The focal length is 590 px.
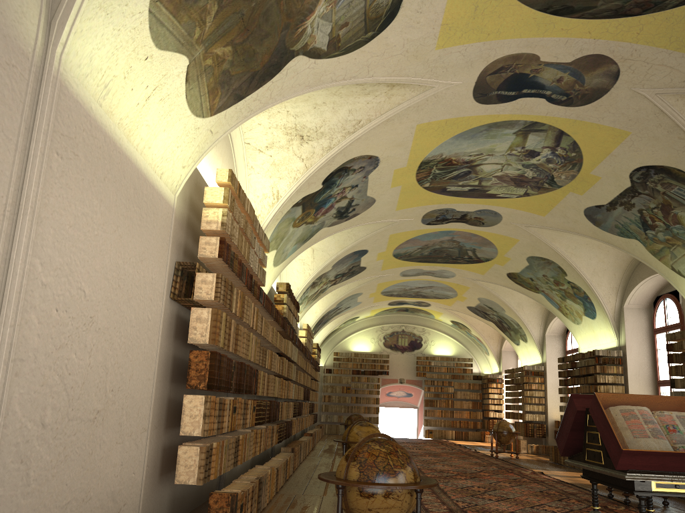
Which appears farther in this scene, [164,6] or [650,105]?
[650,105]

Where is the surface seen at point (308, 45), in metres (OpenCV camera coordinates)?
(-0.45, -2.93, 7.77)

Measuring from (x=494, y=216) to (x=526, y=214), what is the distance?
103 centimetres

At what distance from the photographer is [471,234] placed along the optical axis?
19.8 metres

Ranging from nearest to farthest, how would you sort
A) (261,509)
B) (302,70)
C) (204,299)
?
(204,299) < (302,70) < (261,509)

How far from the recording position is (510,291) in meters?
25.9

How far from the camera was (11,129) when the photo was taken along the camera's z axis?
13.2 ft

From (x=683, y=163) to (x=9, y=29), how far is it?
12.0m

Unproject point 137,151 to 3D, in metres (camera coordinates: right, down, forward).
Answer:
(-2.11, -1.21, 6.12)

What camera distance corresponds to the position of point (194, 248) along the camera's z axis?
881 cm

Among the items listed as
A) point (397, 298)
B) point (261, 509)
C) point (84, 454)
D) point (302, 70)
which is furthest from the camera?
point (397, 298)

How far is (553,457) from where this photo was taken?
21.6 m

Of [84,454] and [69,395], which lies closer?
[69,395]

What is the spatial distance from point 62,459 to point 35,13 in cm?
343

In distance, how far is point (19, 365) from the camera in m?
4.09

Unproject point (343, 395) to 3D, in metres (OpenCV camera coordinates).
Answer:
(0.06, 7.76, 36.27)

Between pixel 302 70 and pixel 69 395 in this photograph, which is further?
pixel 302 70

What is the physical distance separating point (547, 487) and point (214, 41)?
12549mm

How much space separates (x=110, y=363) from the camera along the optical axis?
223 inches

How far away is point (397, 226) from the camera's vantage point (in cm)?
1861

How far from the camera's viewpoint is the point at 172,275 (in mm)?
7756

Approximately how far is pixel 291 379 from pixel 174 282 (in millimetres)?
10789

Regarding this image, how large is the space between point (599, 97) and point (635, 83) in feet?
2.39
